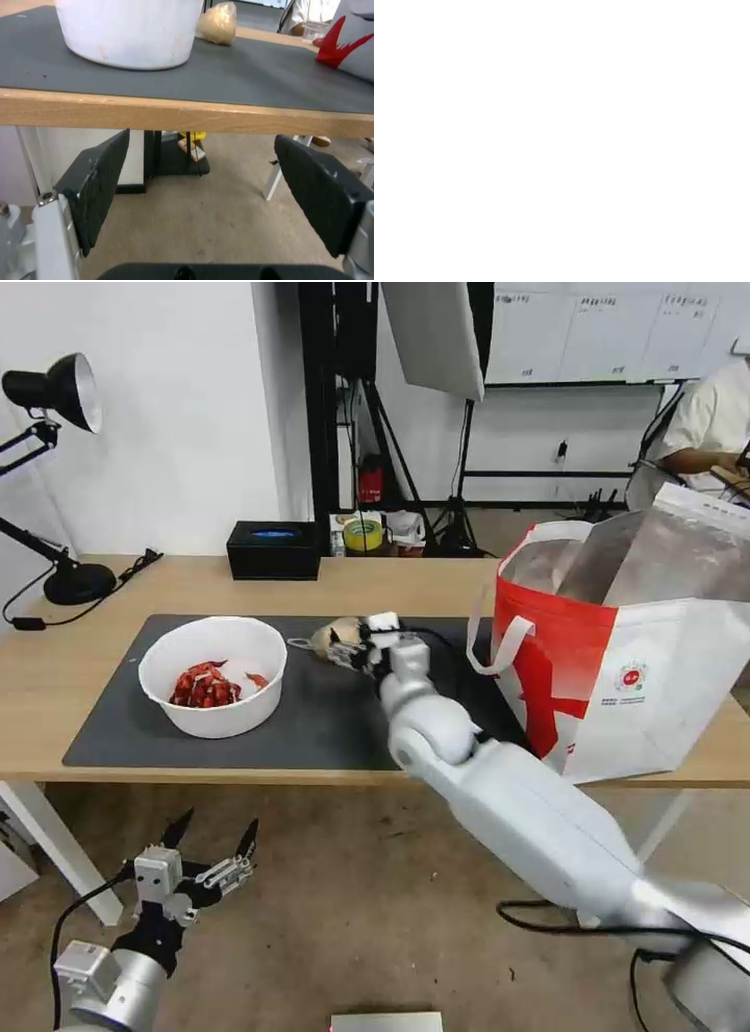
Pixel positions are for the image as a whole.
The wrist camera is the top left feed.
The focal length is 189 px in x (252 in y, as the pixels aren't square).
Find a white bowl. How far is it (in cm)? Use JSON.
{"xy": [128, 30], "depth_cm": 22.3}
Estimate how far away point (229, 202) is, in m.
1.187
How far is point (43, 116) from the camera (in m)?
0.194
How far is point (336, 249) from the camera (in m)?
0.084
